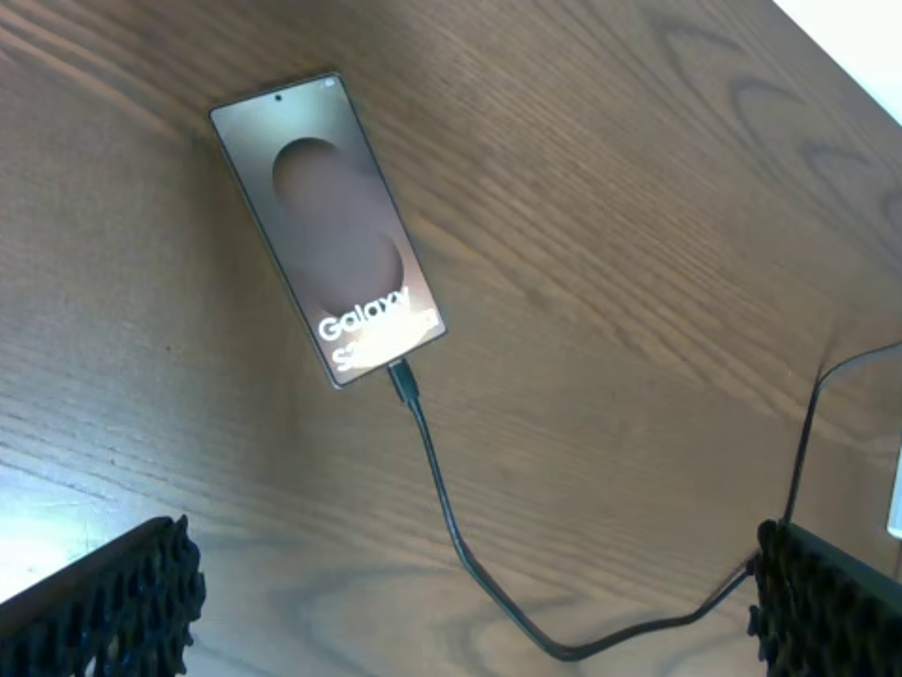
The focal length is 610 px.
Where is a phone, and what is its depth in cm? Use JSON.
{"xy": [292, 138], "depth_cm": 33.1}
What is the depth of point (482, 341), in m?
0.398
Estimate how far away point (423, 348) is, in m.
0.379
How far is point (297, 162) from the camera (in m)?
0.333
